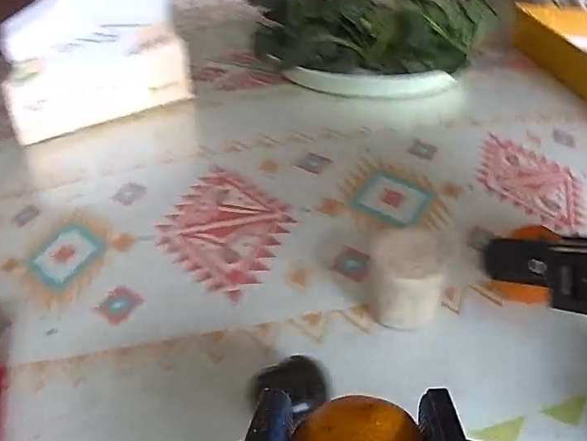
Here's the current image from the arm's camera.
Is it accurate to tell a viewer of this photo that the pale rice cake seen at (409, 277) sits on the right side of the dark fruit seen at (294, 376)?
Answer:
yes
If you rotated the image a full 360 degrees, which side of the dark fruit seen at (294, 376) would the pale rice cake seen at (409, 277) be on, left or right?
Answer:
right
